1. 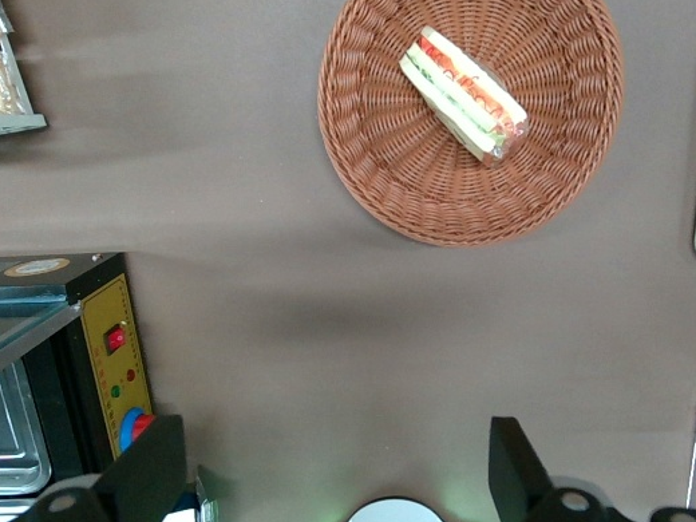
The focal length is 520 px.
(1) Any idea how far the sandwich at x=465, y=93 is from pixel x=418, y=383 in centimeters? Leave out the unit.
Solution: 36.3
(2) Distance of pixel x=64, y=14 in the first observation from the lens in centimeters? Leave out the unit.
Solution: 55.5
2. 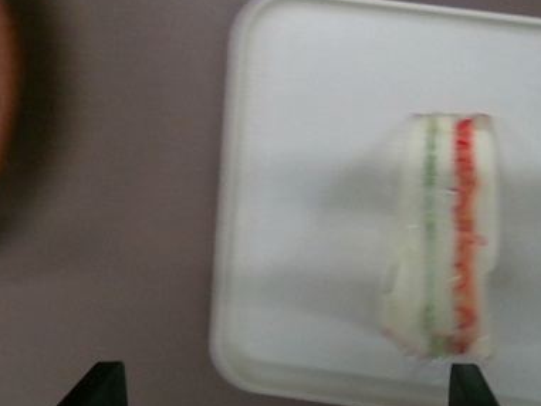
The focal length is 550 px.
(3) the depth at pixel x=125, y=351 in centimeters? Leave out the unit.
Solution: 41.3
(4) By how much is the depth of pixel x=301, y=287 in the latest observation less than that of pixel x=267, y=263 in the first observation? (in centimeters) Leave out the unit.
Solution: 24.8
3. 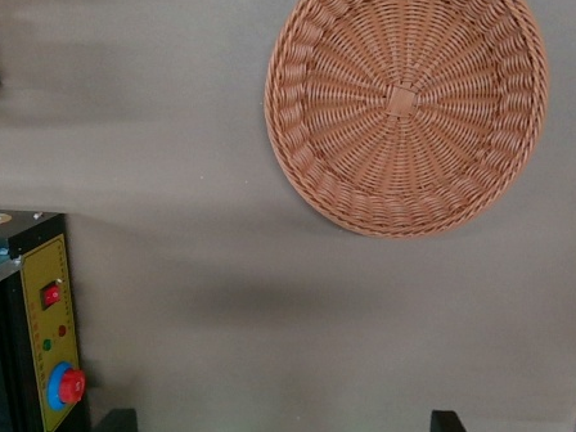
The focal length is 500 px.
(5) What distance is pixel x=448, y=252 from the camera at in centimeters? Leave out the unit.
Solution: 61.5
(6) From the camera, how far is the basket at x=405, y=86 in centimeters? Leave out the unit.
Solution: 56.4
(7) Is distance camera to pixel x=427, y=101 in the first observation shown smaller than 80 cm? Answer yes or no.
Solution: yes
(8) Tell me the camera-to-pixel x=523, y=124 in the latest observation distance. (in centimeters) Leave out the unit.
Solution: 52.6
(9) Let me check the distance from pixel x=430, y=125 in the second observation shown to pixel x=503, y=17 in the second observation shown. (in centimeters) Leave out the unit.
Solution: 7.4
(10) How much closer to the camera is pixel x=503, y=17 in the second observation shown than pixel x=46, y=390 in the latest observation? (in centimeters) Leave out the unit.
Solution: 28.4
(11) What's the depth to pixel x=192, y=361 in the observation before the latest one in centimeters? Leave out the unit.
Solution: 40.5
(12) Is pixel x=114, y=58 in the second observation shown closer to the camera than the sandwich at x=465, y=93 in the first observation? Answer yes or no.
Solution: yes
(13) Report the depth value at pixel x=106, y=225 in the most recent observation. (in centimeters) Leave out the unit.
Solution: 63.8
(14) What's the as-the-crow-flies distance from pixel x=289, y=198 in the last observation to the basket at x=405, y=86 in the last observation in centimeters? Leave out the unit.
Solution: 18.6
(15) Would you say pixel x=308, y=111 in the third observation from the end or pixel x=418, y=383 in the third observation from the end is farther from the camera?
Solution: pixel x=418, y=383 in the third observation from the end
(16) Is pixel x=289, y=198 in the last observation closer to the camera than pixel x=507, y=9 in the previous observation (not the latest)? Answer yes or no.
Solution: no
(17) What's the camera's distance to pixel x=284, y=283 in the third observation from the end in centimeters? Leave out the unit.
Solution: 62.7
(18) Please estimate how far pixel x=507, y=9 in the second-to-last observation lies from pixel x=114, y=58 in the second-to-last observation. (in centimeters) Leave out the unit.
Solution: 24.3
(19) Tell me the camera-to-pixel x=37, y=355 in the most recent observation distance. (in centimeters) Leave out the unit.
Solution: 56.9
